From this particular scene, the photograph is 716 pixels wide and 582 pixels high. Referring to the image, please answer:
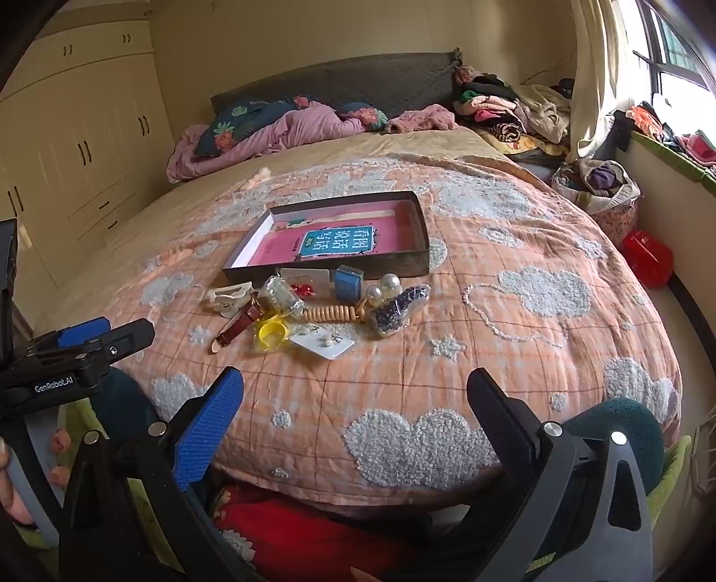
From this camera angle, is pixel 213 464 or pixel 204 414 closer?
pixel 204 414

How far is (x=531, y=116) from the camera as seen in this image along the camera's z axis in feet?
3.843

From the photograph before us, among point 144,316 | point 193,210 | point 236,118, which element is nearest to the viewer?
point 144,316

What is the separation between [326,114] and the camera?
4.676ft

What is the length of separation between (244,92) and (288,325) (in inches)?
97.41

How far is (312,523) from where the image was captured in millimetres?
256

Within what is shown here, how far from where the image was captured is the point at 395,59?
60.04 inches

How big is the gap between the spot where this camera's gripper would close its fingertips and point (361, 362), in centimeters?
15.3

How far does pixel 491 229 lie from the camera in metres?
0.423

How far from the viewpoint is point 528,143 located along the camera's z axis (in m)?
1.255

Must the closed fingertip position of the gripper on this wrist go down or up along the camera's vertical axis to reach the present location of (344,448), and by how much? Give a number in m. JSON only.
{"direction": "down", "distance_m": 0.108}

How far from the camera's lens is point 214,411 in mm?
84

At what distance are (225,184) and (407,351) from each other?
3.727 feet

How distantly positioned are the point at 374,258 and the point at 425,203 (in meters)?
0.271

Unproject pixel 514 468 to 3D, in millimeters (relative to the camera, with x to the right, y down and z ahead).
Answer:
(50, 55, 62)

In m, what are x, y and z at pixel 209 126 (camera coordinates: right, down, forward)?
(-0.918, -1.047, 1.310)

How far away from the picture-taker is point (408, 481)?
21.5 centimetres

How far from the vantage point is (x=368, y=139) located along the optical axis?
50.71 inches

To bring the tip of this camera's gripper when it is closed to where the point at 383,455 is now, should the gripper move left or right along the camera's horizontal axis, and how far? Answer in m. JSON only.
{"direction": "right", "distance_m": 0.025}

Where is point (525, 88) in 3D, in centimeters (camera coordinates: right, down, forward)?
(119.2, -144.0, 123.9)

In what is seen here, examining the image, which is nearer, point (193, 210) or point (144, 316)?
point (144, 316)

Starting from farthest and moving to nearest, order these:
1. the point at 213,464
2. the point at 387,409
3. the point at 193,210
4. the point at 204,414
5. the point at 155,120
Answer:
1. the point at 155,120
2. the point at 193,210
3. the point at 213,464
4. the point at 387,409
5. the point at 204,414

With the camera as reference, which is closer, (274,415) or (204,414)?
(204,414)

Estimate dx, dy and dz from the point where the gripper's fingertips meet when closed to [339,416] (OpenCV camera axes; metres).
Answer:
(-0.016, 0.079, 0.113)

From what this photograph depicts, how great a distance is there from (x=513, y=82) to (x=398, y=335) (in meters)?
2.395

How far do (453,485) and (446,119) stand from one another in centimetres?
164.7

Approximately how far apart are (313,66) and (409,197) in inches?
81.97
